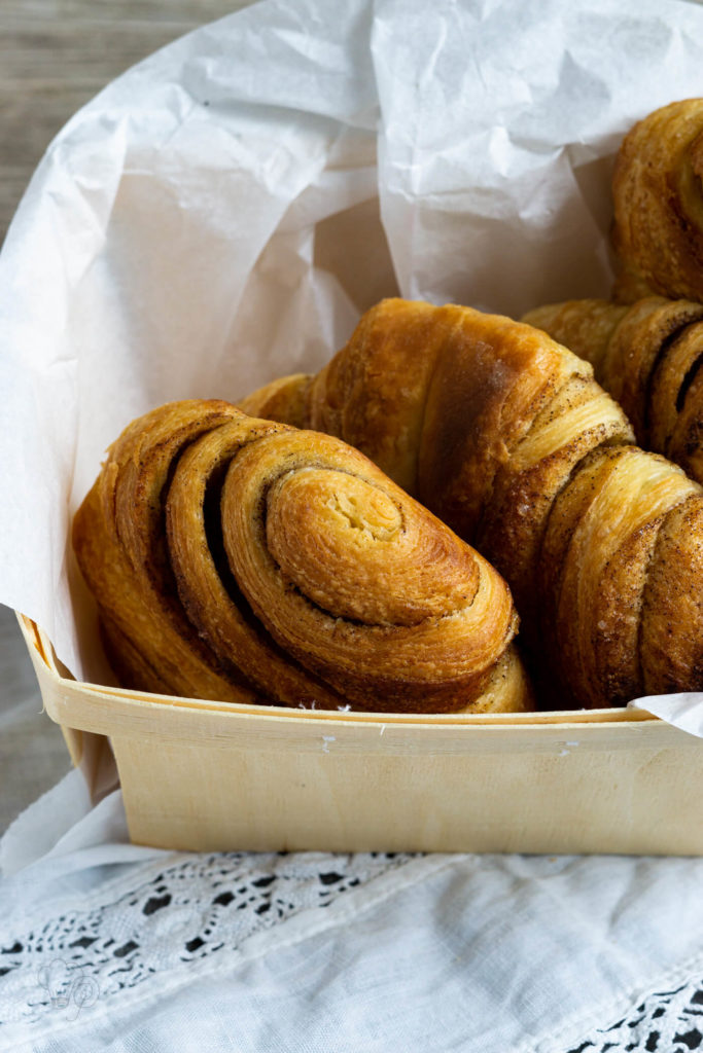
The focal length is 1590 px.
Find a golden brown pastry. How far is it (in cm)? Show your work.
Position in the image: (286, 574)
Opposite edges: (86, 498), (523, 672)
Apparent size = √((523 - 86)² + (672 - 498)²) = 470 px
Actual size ≈ 9.8 cm
Distance from the camera = focal length · actual size / apparent size = 1590 · 9.8 / 470 = 33.2 cm
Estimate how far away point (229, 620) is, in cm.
33.6
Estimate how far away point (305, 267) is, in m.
0.436
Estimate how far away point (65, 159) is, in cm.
39.1
